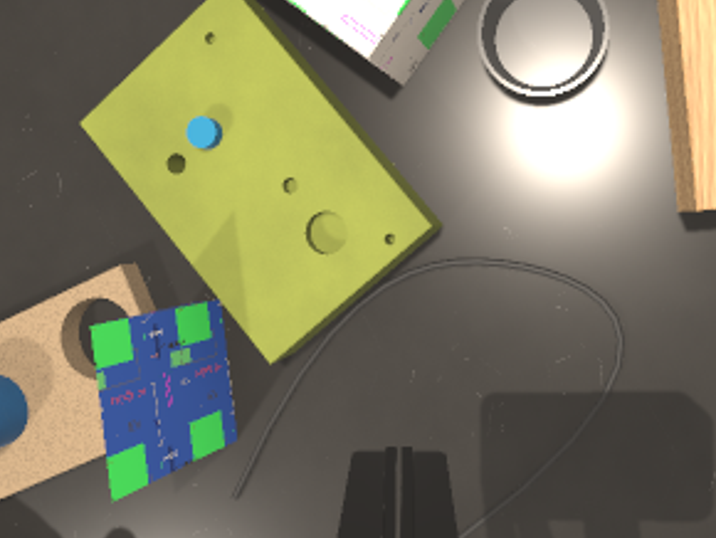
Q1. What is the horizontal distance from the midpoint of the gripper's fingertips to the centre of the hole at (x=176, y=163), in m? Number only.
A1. 0.173

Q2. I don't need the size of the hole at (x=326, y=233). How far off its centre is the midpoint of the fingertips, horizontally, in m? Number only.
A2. 0.091

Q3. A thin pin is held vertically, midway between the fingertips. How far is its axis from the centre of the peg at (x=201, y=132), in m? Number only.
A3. 0.164

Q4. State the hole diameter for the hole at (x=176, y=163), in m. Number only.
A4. 0.010

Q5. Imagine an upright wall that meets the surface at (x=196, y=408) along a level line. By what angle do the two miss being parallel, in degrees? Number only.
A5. 10

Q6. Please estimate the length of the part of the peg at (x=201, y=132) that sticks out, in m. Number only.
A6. 0.008

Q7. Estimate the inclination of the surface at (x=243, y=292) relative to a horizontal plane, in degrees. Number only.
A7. 0

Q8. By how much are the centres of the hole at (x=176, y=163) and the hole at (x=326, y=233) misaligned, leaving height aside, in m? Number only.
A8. 0.082

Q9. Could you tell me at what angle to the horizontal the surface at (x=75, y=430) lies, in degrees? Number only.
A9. 0

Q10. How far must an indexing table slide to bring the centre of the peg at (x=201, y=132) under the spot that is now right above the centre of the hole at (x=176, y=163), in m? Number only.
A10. 0.022

